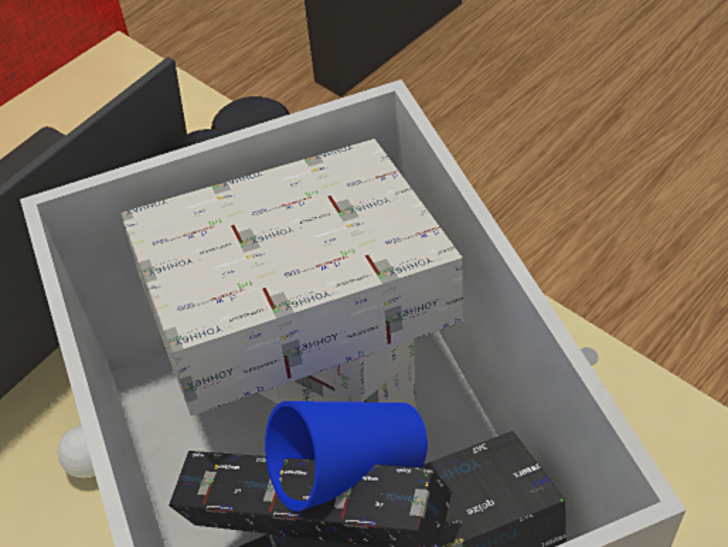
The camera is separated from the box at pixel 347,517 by 65 cm.
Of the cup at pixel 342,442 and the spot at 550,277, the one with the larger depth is the spot at 550,277.
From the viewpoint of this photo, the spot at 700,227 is 198 cm away.
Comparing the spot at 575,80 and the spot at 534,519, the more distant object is the spot at 575,80.
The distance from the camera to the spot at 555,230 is 200 cm.
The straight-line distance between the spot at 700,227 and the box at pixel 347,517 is 150 cm.
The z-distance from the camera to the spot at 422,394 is 89 cm.
